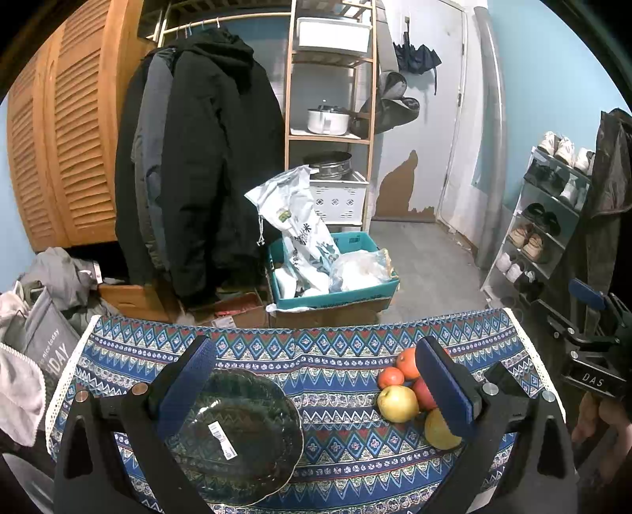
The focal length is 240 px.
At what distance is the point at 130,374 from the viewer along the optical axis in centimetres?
36.4

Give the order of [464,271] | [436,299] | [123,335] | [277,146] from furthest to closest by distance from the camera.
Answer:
[464,271] > [436,299] > [277,146] > [123,335]

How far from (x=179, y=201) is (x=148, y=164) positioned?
13.7 centimetres

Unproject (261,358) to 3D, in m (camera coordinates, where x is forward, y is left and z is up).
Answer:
(0.442, 0.103, -0.178)

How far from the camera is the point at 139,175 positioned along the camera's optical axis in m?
0.47

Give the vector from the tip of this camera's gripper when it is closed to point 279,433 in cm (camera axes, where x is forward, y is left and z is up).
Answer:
(18.9, 5.6, -23.3)

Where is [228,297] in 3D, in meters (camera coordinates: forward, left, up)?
(0.872, 0.326, -0.118)

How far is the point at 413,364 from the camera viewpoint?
0.39 m

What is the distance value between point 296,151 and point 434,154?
1.17m

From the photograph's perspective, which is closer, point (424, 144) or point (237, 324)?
point (237, 324)

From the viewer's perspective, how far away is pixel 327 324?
68.9 centimetres

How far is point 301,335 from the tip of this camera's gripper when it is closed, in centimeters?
35.2

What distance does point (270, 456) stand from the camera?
293mm

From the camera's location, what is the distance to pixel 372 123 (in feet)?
2.32

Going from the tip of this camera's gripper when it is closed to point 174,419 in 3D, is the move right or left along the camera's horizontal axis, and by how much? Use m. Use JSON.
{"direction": "left", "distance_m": 0.051}

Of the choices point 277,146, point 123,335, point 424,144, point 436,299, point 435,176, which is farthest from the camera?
point 435,176

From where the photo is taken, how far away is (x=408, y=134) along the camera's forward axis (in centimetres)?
143.1

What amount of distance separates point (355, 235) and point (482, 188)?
128.4 cm

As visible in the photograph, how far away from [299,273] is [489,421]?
638 mm

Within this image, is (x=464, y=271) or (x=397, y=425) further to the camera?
(x=464, y=271)

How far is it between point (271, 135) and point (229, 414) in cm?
77.1

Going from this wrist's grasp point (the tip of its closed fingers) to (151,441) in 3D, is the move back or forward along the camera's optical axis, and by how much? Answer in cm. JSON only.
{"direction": "back", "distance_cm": 8.7}

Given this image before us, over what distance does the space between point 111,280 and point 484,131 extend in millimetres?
2340

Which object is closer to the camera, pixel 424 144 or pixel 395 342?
pixel 395 342

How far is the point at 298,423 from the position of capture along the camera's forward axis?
0.975 feet

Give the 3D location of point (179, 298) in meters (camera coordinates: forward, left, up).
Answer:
(0.883, 0.554, -0.130)

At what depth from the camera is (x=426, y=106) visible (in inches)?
51.27
